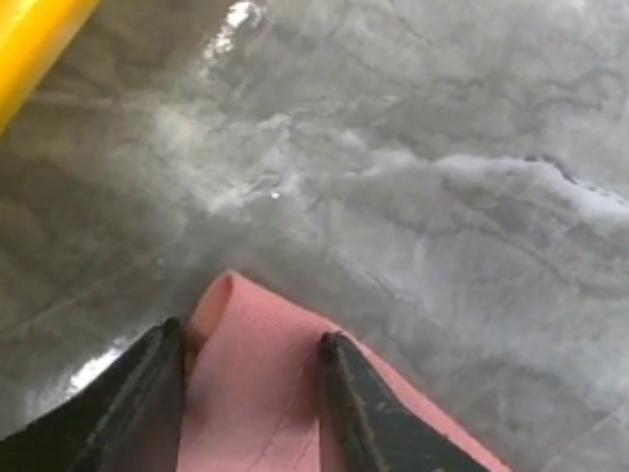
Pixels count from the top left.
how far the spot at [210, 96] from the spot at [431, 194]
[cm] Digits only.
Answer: 4.0
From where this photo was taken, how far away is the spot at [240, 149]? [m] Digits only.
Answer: 0.148
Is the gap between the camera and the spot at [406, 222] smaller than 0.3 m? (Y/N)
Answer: Y
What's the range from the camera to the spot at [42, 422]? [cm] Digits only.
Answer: 9.9
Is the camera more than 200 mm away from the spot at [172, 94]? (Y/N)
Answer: N
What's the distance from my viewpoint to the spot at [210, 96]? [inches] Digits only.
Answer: 5.7
